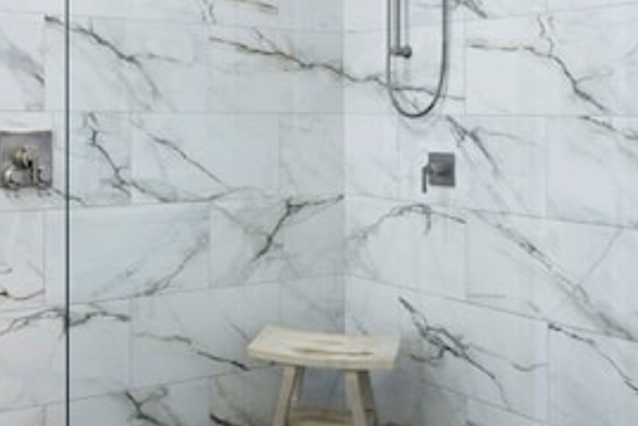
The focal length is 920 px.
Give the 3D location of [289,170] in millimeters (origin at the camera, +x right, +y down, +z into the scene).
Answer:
(-62, -86, 1840)

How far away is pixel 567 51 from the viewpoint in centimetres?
158

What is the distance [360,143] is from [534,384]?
20.1 inches

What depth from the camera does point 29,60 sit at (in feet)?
9.17

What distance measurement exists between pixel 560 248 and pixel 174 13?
34.3 inches

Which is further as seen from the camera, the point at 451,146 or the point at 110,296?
the point at 110,296

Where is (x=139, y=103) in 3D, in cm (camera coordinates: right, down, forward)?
(-38, -23, 191)

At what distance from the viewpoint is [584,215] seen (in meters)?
1.60

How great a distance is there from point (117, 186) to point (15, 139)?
1021mm

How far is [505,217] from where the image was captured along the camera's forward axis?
1.64 meters

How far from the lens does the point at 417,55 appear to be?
1647 millimetres

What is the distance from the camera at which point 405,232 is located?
1.72m

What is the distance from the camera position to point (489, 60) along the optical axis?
160 cm

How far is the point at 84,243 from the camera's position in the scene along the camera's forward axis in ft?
6.47

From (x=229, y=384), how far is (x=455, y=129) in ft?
2.23

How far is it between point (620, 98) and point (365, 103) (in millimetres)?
427

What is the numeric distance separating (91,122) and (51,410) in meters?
1.28

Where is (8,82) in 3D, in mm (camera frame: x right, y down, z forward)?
(-971, -408, 2764)

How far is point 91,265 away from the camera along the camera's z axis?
6.46ft
